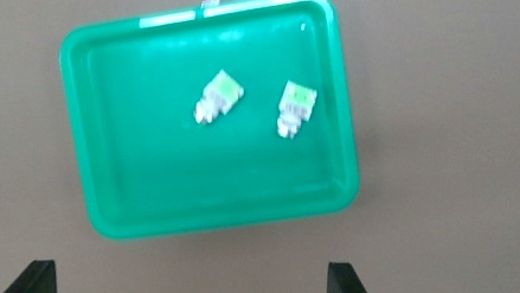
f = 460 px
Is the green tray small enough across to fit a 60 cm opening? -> Yes
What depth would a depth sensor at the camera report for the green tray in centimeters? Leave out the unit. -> 58.7
